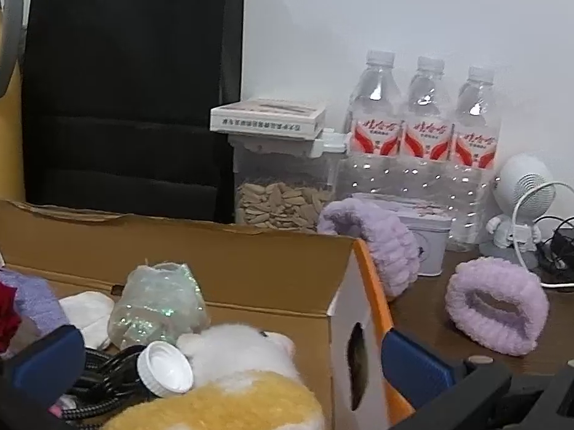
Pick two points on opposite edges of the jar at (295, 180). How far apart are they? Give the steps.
Actual size: about 10.4 cm
Endpoints: (235, 185), (336, 178)
Apparent size = sqrt((336 - 235)^2 + (185 - 178)^2) = 101 px
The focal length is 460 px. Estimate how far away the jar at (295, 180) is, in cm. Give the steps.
Depth = focal length * actual size / apparent size = 460 * 10.4 / 101 = 47.4 cm
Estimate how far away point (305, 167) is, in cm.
44.3
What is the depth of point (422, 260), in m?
0.447
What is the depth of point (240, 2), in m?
0.493
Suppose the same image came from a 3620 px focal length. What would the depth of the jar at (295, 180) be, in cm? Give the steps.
Depth = focal length * actual size / apparent size = 3620 * 10.4 / 101 = 372.8 cm
